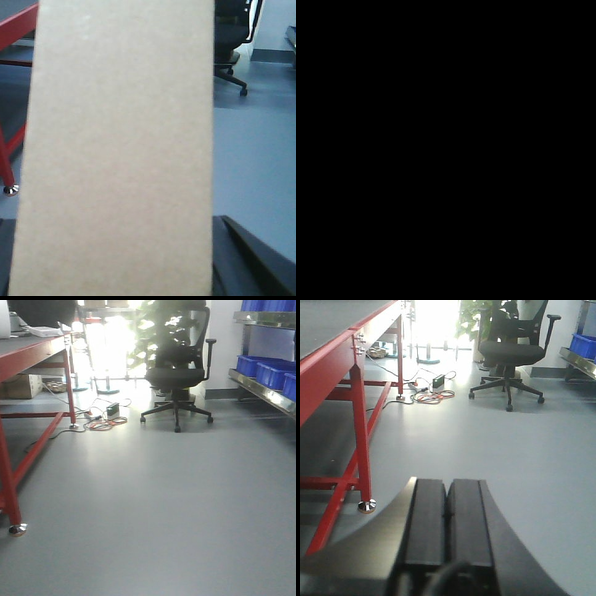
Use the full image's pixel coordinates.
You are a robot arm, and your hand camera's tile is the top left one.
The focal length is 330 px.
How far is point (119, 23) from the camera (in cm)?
9.5
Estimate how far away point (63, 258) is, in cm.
8.4
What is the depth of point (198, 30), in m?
0.094
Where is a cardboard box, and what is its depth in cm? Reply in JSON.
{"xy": [120, 167], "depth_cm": 8.9}
